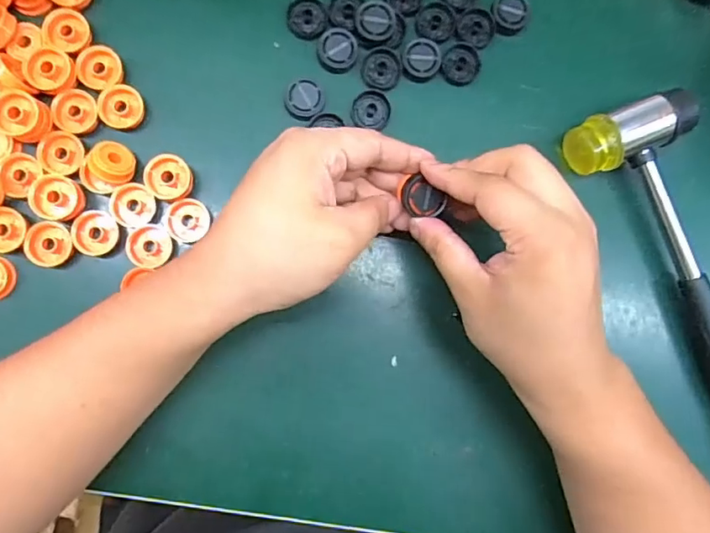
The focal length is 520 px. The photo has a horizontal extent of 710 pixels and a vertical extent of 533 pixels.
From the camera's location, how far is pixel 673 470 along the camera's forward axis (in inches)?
10.65

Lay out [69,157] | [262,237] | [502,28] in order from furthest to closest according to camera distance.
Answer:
[502,28], [69,157], [262,237]

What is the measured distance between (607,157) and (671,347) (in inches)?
5.43

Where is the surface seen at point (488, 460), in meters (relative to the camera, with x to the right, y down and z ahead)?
(0.085, 0.123, 0.328)

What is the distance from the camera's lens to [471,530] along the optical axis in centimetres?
32.0

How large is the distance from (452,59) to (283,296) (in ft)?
0.652

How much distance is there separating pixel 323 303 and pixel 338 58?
154 millimetres

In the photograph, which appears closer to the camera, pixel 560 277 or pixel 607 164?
pixel 560 277

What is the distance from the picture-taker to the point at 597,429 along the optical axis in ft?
0.833

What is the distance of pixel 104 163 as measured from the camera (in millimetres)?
296

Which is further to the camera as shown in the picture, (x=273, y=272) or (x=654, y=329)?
(x=654, y=329)

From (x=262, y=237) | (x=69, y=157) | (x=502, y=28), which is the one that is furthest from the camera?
(x=502, y=28)

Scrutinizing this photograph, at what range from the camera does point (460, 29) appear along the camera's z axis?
0.338 m

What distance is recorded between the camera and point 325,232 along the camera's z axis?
0.781 feet

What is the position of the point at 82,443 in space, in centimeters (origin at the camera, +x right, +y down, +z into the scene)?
(-12.9, 8.4, 24.5)

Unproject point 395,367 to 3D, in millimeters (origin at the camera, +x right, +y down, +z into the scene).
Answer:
(25, 64, 327)

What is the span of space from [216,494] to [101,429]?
9.2cm

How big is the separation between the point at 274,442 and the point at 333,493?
49mm

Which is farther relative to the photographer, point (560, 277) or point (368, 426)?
point (368, 426)

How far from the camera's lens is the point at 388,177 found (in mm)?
293

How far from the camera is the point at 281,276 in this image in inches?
9.34

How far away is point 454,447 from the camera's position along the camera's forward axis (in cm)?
32.7

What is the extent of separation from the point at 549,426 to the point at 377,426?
0.105 metres
